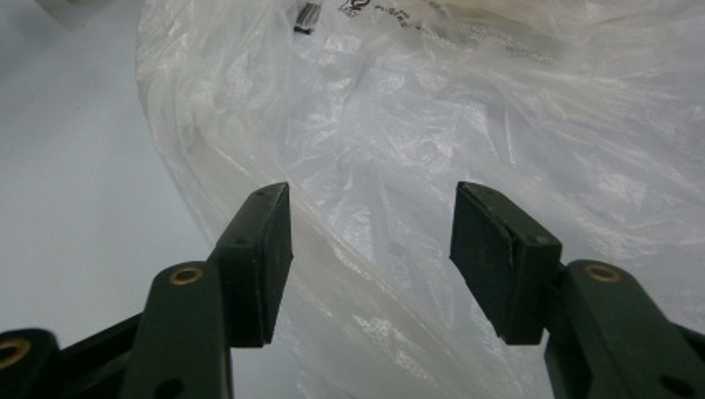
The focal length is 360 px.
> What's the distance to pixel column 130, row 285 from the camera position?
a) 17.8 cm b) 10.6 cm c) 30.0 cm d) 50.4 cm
a) 17.8 cm
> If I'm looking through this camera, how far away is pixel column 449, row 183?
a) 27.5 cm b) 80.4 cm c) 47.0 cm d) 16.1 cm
d) 16.1 cm
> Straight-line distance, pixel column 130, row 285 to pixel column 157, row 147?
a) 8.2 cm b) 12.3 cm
a) 8.2 cm
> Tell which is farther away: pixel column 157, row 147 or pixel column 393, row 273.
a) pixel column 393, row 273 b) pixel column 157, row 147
b) pixel column 157, row 147
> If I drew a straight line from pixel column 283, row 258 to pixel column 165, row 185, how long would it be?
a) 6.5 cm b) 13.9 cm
b) 13.9 cm
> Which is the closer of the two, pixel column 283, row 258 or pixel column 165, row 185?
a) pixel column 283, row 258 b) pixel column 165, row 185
a) pixel column 283, row 258
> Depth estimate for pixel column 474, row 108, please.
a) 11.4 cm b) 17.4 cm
b) 17.4 cm
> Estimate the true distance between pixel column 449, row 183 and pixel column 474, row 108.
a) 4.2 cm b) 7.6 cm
a) 4.2 cm
